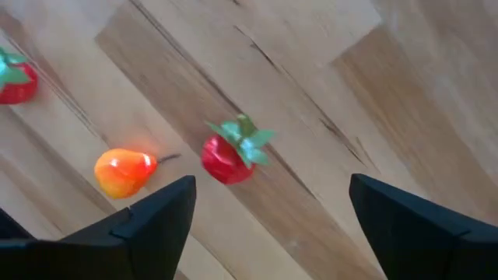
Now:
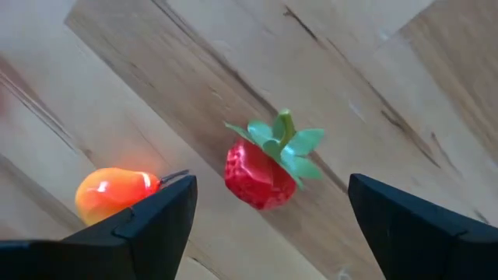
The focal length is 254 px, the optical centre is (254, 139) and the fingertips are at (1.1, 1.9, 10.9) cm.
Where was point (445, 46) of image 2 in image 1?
[364, 76]
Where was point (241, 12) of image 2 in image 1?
[220, 43]
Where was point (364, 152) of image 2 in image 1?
[307, 148]
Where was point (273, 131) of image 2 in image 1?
[239, 128]
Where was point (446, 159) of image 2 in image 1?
[367, 157]
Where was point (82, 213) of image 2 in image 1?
[98, 181]
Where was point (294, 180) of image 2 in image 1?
[250, 164]
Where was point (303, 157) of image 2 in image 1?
[258, 148]
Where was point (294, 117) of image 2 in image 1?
[257, 119]
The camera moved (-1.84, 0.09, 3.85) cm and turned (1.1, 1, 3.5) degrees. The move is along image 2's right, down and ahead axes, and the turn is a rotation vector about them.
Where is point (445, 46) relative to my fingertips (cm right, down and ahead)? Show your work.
Match in image 1: (364, 76)
Lens distortion: small
With the camera's turn undone = (364, 76) rotated by (-1.1, -1, -3.5) degrees = (354, 75)
Shift in x = 354 - 445 = -91 px
Pixels from centre = 354 - 254 = 100 px
Depth = (focal length × move right - pixels from centre × move ahead) / shift = (254 × (-1.84) - 100 × 3.85) / (-91) = (-467.36 - 385) / (-91) = -852.36 / (-91) = 9.4 cm
Right of the camera ≈ 7.2 cm
Down from the camera ≈ -3.5 cm
From the fingertips = (right, down, depth) - fingertips = (7.2, -3.5, 9.4) - (1.1, 1.9, 10.9) = (6.1, -5.4, -1.5) cm
Would the fingertips close on that exact spot? no
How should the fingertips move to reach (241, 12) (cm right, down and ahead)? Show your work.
Match in image 1: (220, 43)
Lens distortion: small
With the camera's turn undone = (220, 43) rotated by (-1.1, -1, -3.5) degrees = (210, 51)
Shift in y = 51 - 12 = 39 px
Pixels from centre = 51 - 139 = -88 px
Depth = (focal length × move down - pixels from centre × move ahead) / shift = (254 × 0.09 - (-88) × 3.85) / 39 = (22.86 - (-338.8)) / 39 = 361.66 / 39 = 9.3 cm
Right of the camera = (x - centre x) × depth / focal length = (241 - 254) × 9.3 / 254 = -0.5 cm
Down from the camera = (y - centre y) × depth / focal length = (12 - 139) × 9.3 / 254 = -4.7 cm
From the fingertips = (right, down, depth) - fingertips = (-0.5, -4.7, 9.3) - (1.1, 1.9, 10.9) = (-1.6, -6.6, -1.6) cm
Would the fingertips close on that exact spot? no
